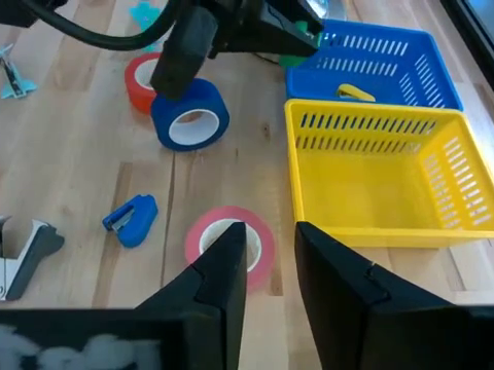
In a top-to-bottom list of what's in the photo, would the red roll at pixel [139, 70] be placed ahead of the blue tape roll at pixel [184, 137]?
Yes.

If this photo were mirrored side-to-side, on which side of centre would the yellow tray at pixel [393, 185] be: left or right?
Left.

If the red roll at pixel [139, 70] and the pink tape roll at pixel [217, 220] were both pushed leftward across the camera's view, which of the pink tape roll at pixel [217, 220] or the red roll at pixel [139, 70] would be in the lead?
The red roll.

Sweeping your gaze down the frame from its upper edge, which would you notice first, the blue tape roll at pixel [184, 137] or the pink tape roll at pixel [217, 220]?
The blue tape roll.

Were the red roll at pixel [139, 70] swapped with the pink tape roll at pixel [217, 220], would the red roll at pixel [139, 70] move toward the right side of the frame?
Yes.

